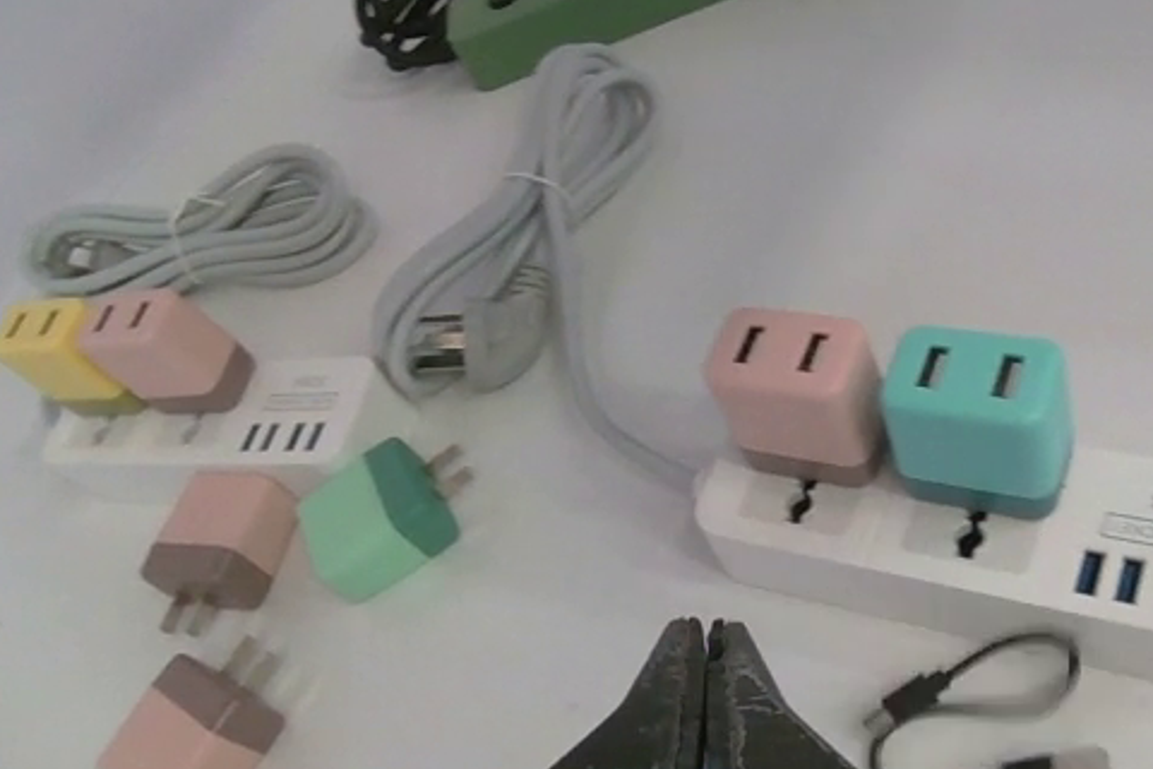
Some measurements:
1. Seen from the camera, does reaching the green two-prong plug from its left put the hand between the pink adapter at [150, 337] and the green two-prong plug?
yes
2. Which way does the pink adapter at [150, 337] slide in the picture if it's pulled toward the green two-prong plug, right or left?
right
3. If the green two-prong plug were perfectly sharp in this shot, would any blur on the teal adapter at [978, 409] come from it being in front of the focus or behind the focus?
in front of the focus
4. Scrolling through this picture from its upper end, which of the pink adapter at [150, 337] or the green two-prong plug do you come across first?
the pink adapter
